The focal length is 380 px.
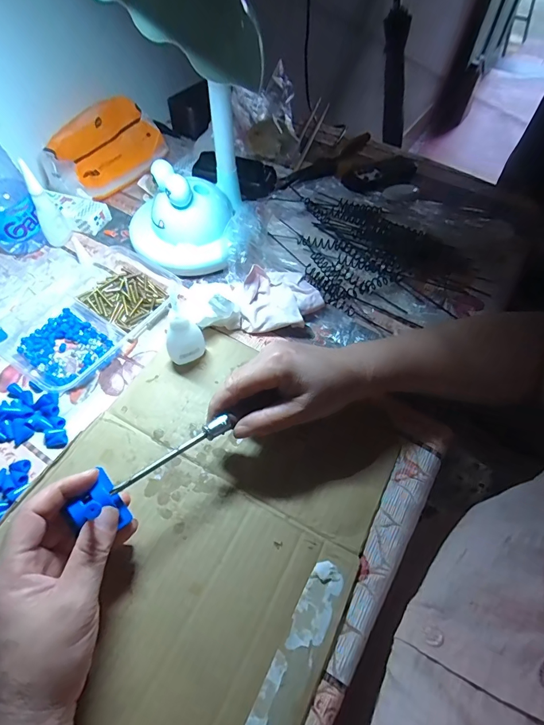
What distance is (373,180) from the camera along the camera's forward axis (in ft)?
1.810

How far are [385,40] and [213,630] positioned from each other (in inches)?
65.45

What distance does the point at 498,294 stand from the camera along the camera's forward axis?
0.439 meters

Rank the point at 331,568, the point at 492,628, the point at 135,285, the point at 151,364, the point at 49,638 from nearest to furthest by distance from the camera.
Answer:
1. the point at 49,638
2. the point at 492,628
3. the point at 331,568
4. the point at 151,364
5. the point at 135,285

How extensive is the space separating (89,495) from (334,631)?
7.47 inches

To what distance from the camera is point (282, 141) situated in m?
0.600

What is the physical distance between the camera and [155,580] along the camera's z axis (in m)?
0.273

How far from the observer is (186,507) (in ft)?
0.989

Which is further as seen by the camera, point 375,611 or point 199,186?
point 199,186

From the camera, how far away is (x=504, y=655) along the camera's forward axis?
21.5cm

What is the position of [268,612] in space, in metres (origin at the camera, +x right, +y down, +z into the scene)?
(-0.003, 0.174, 0.266)

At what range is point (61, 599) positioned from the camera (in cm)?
20.9

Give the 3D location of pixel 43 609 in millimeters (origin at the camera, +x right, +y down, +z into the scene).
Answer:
(-123, 133, 206)

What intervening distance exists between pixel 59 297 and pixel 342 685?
0.434 m

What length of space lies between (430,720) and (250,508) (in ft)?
0.528

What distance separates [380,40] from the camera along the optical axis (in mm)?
1274

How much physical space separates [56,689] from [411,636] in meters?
0.207

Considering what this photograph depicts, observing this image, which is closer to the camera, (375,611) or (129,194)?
(375,611)

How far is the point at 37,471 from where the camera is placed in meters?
0.316

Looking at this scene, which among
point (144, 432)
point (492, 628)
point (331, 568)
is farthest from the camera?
point (144, 432)

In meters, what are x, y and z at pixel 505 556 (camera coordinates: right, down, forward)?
(0.146, 0.122, 0.240)

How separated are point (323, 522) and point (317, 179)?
0.450m
